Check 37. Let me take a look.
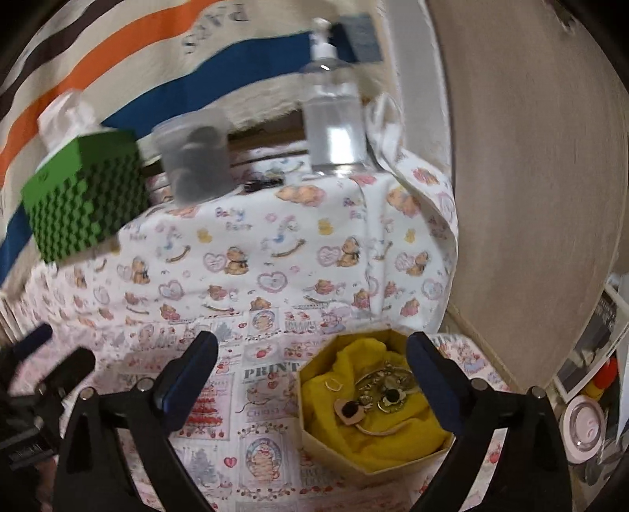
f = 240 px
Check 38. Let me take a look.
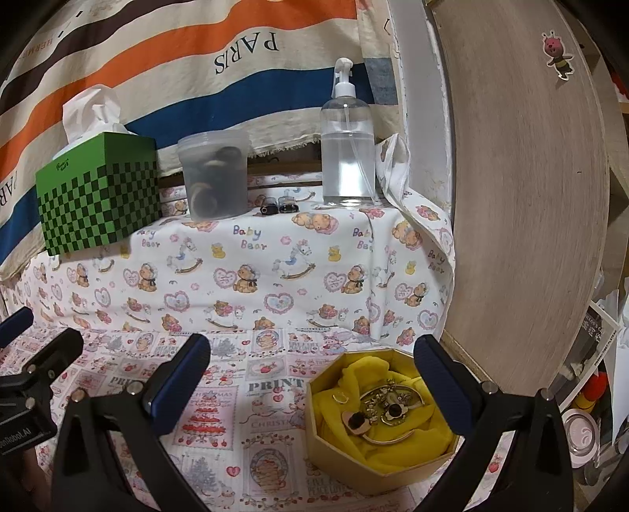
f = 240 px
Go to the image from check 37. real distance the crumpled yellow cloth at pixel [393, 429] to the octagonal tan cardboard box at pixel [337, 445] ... 1.7 inches
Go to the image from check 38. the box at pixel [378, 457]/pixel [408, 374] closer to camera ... the box at pixel [378, 457]
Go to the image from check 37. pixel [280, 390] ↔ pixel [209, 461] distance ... 3.5 inches
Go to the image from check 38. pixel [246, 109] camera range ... 10.5 inches
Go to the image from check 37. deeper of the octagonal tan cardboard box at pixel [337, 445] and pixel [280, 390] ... pixel [280, 390]
